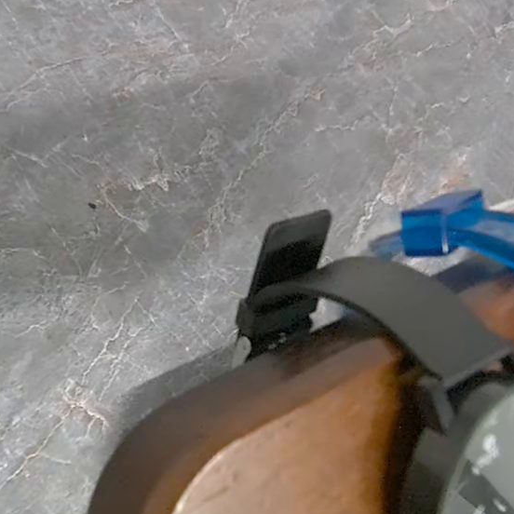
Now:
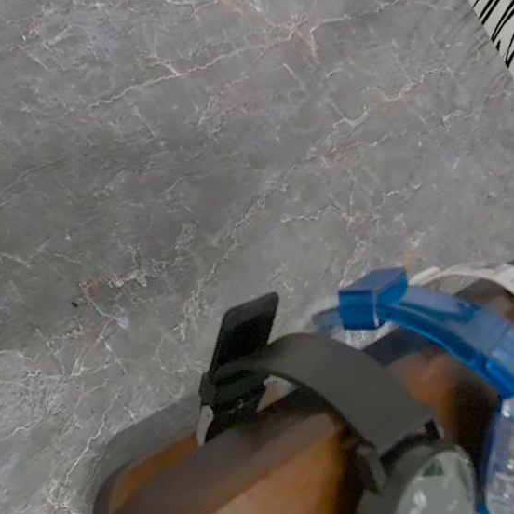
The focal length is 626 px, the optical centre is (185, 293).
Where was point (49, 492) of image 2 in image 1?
[65, 390]
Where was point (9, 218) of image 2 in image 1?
[24, 116]
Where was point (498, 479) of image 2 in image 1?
moved
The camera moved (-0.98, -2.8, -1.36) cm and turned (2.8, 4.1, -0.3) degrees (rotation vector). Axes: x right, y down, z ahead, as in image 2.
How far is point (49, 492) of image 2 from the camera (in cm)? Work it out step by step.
Match in image 1: (65, 390)
Lens distortion: small, but non-square pixels can throw off triangulation
Estimated depth ≈ 25.5 cm
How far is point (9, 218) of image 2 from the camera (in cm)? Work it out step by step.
Match in image 1: (24, 116)
Lens distortion: small, but non-square pixels can throw off triangulation
Estimated depth ≈ 28.9 cm
